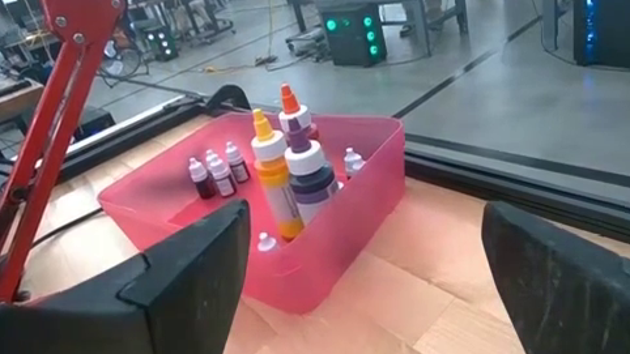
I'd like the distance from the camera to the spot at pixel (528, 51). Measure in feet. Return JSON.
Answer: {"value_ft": 8.6}
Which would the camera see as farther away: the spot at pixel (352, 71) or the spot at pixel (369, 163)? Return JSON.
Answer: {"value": "spot at pixel (352, 71)"}
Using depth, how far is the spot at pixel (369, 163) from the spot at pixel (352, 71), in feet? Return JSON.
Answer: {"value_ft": 9.2}
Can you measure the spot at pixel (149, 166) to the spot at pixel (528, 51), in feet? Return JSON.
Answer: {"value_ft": 9.1}
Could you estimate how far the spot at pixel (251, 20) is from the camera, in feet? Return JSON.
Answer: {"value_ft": 12.8}
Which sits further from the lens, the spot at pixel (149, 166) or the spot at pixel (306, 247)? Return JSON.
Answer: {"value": "spot at pixel (149, 166)"}
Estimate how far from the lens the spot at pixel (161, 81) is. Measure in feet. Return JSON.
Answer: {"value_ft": 11.3}
